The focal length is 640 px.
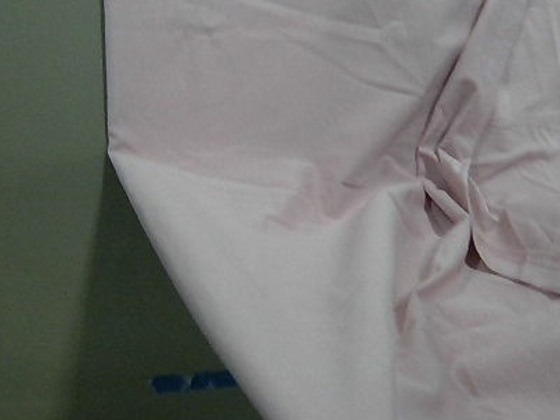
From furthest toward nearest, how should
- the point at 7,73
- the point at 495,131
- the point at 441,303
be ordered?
1. the point at 495,131
2. the point at 441,303
3. the point at 7,73

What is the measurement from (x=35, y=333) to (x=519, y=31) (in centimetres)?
36.2

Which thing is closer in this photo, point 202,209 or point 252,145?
point 202,209

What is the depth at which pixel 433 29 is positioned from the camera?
16.39 inches

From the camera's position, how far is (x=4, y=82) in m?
0.365

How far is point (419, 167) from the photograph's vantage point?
0.416 meters

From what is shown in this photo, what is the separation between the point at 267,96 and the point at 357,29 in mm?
73

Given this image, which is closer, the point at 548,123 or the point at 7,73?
the point at 7,73

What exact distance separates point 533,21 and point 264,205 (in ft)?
0.744

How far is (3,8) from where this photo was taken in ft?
1.192

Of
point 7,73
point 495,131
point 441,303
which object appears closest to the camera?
point 7,73

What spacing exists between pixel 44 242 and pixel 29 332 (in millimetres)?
51

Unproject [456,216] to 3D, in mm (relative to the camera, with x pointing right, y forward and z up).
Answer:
(117, 419, -4)

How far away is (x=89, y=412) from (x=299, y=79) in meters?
0.233

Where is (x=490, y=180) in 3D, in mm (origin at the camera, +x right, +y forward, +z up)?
(141, 426, 20)

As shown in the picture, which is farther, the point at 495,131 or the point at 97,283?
the point at 495,131

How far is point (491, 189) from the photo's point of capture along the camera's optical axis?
426mm

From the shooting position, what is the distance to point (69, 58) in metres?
0.371

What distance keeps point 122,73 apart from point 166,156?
54 millimetres

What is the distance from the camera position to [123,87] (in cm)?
37.7

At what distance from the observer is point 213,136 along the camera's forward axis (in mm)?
388

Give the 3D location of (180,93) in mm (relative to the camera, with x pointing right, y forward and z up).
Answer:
(-59, 384, 70)

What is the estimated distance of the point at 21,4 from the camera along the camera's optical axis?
36.5cm
